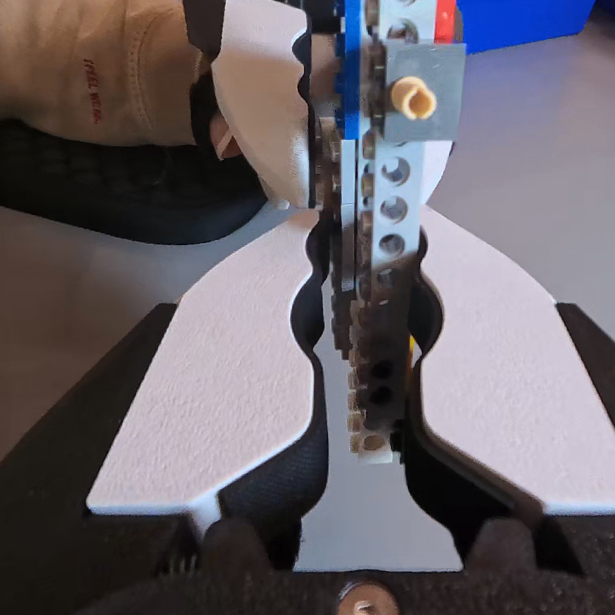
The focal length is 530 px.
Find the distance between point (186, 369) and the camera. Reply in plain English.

Point (186, 369) has a depth from the camera of 8.6 cm.

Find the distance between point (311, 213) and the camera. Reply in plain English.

Point (311, 213) has a depth from the camera of 12.0 cm.

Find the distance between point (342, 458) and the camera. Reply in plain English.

Point (342, 458) has a depth from the camera of 21.3 cm.

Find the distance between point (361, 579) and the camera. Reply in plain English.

Point (361, 579) has a depth from the camera of 5.6 cm.

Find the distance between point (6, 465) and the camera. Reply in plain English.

Point (6, 465) has a depth from the camera of 7.5 cm.

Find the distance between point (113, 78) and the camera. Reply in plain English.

Point (113, 78) has a depth from the camera of 28.4 cm.

